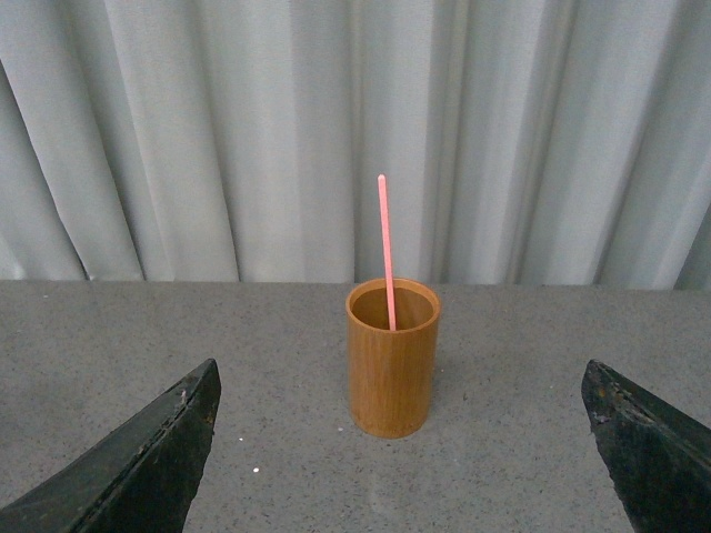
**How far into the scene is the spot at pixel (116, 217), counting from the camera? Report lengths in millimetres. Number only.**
609

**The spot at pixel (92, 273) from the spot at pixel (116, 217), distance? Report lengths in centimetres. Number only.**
10.8

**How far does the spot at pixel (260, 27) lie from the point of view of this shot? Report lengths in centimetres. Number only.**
48.8

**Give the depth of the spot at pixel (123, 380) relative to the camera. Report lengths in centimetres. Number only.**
48.4

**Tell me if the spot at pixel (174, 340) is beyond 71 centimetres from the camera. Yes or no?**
no

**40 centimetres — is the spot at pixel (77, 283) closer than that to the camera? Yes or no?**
no

